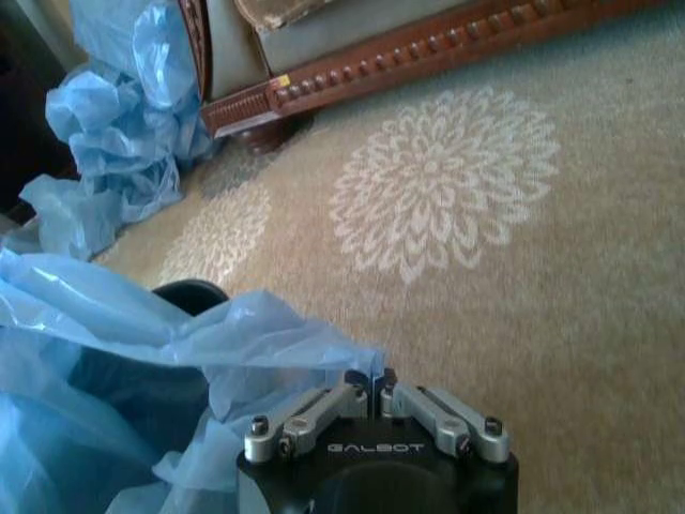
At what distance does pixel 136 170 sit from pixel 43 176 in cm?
31.2

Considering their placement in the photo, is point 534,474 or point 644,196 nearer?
point 534,474

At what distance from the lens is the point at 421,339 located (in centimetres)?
50.0

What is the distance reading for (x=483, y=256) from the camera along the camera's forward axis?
537mm

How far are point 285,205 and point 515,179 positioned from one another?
50.7 centimetres

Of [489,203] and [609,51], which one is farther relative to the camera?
[609,51]

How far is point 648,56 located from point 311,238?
2.201 feet

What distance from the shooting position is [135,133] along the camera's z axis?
43.45 inches

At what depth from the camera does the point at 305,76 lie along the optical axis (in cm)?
85.1

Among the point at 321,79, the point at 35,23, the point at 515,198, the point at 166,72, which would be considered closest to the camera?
the point at 515,198

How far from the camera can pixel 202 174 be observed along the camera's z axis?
117.4 centimetres

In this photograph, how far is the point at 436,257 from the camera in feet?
1.88

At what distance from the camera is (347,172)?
820 millimetres

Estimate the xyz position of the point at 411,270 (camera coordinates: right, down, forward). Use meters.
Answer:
(0.108, 0.008, 0.580)

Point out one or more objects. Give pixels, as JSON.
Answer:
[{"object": "film", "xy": [334, 348]}]

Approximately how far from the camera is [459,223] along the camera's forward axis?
1.947 ft

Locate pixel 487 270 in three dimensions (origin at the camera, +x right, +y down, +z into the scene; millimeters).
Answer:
(211, 7, 521)

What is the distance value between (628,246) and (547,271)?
0.10 metres
